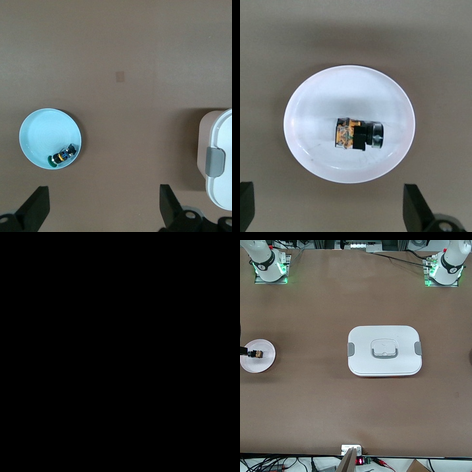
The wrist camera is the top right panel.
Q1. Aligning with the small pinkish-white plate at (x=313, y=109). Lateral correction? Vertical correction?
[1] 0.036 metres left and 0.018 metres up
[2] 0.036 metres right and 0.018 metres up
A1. [1] 0.036 metres left and 0.018 metres up

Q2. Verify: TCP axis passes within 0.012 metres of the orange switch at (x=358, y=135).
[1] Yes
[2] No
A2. [2] No

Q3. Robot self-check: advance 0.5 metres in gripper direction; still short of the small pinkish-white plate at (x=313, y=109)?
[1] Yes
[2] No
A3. [2] No

